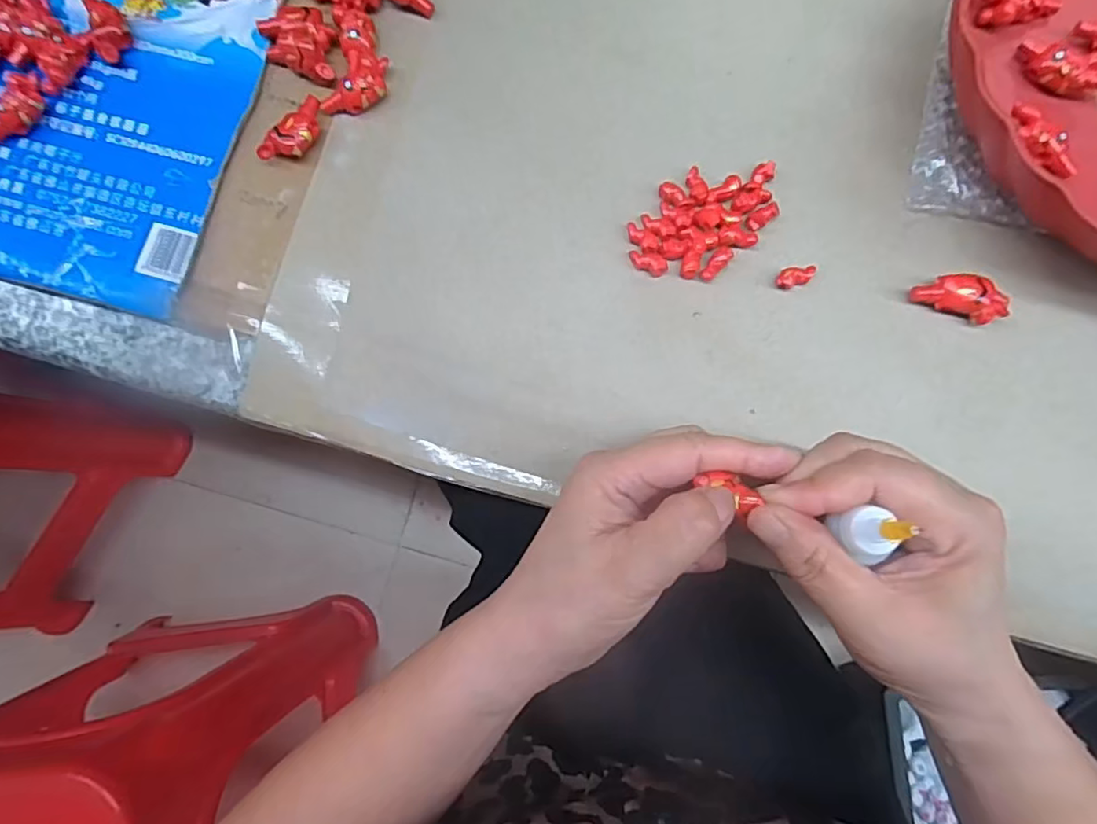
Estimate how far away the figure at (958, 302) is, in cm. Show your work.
Endpoints: (916, 285), (1007, 316)
Real size ≈ 4.3 cm
Size in the image = √((1007 - 916)² + (316 - 285)²) = 96 px
Focal length ≈ 600 px
Depth = focal length × real size / size in the image = 600 × 4.3 / 96 = 26.9 cm
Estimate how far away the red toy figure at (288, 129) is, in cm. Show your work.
Endpoints: (261, 159), (320, 101)
Real size ≈ 4.1 cm
Size in the image = √((320 - 261)² + (159 - 101)²) = 83 px
Depth = focal length × real size / size in the image = 600 × 4.1 / 83 = 29.6 cm
